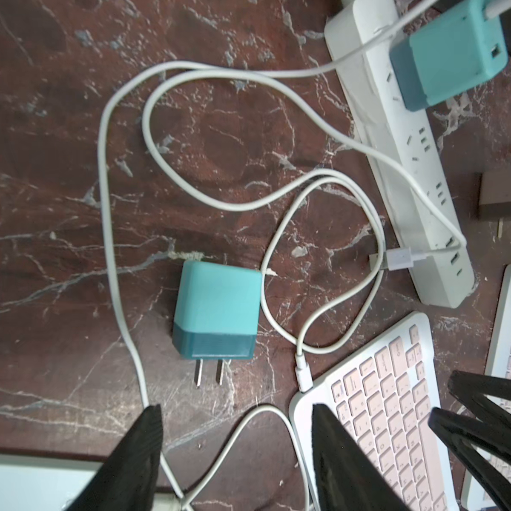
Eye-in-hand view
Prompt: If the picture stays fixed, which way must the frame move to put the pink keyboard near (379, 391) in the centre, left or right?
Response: right

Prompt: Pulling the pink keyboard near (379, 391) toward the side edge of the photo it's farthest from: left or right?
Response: left

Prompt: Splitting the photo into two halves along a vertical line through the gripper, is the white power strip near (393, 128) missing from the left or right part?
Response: left

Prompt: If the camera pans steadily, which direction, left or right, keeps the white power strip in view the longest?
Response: right

